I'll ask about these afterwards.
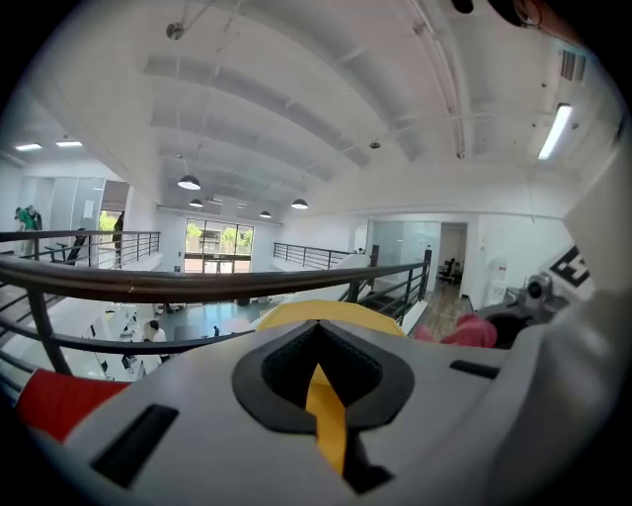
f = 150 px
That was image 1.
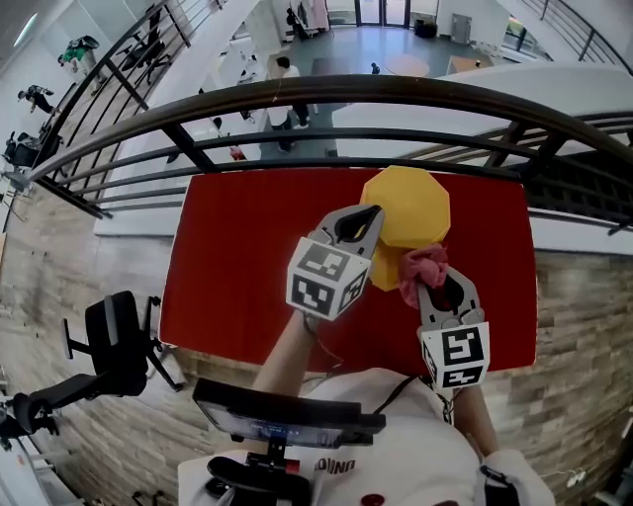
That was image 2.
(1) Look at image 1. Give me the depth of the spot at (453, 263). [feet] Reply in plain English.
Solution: The range from the camera to the spot at (453, 263) is 14.0 feet.
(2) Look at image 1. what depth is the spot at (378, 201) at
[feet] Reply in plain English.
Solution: The spot at (378, 201) lies at roughly 12.5 feet from the camera.
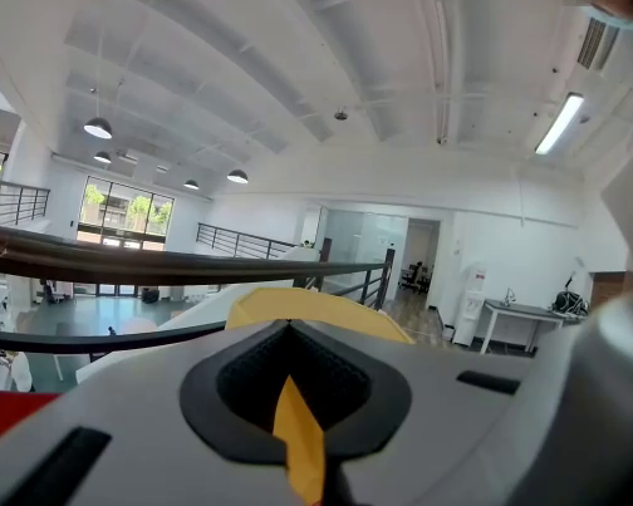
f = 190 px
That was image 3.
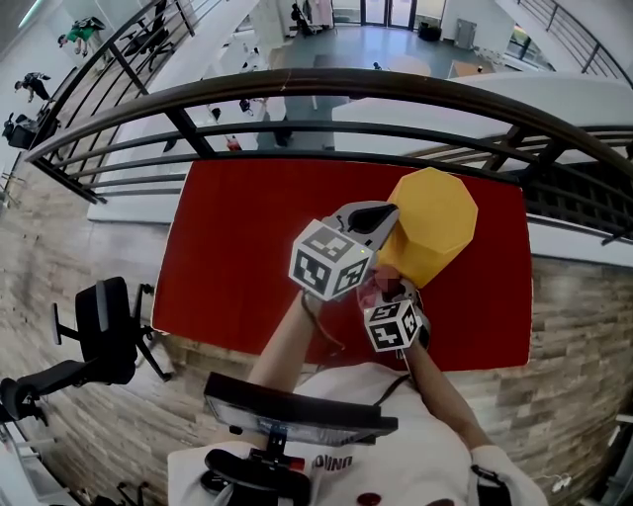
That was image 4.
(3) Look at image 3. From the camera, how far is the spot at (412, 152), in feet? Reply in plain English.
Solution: In camera coordinates, the spot at (412, 152) has a depth of 12.3 feet.
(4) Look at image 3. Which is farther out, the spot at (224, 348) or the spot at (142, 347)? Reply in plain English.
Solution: Comparing the spot at (142, 347) and the spot at (224, 348), the more distant object is the spot at (142, 347).
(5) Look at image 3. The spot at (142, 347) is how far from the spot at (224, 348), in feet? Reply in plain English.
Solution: The estimated distance from the spot at (142, 347) to the spot at (224, 348) is 1.7 feet.
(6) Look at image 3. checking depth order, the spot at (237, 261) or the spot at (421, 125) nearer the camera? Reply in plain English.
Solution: Of the spot at (237, 261) and the spot at (421, 125), nearest the camera position is the spot at (237, 261).
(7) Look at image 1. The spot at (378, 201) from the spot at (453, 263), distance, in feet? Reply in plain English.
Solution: A straight line from the spot at (378, 201) to the spot at (453, 263) would be 12.4 feet long.
